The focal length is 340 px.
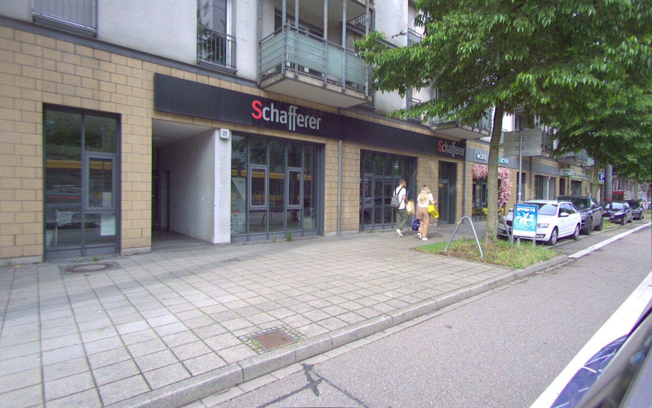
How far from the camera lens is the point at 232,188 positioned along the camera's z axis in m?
10.7

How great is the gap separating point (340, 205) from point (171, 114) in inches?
228

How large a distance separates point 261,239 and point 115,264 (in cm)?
418

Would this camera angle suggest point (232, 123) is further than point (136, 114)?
Yes

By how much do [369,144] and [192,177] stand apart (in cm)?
624

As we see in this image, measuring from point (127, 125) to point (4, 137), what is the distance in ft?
6.59

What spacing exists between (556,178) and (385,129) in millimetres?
22140

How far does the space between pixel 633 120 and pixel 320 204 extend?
683 inches

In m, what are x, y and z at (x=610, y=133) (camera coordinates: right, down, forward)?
(14.66, -3.24, 17.11)

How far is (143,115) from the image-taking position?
24.7ft

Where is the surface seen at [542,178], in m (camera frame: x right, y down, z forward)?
(16.90, -1.60, 25.79)

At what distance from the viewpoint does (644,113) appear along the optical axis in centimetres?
1697

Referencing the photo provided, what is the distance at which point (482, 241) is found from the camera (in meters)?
9.49

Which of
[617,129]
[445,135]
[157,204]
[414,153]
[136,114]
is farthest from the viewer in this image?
[617,129]

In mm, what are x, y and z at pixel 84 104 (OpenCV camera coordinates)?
(-4797, -1860, 6808)

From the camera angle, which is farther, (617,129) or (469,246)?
(617,129)

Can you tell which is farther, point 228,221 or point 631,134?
point 631,134

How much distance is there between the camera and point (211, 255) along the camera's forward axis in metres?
7.56

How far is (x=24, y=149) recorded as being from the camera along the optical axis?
20.5 ft

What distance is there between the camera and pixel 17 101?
20.2 feet

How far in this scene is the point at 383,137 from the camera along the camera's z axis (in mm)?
12657

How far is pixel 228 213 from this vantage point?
8996 millimetres

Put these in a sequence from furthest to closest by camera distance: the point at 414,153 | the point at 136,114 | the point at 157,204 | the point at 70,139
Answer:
the point at 414,153 > the point at 157,204 > the point at 70,139 > the point at 136,114
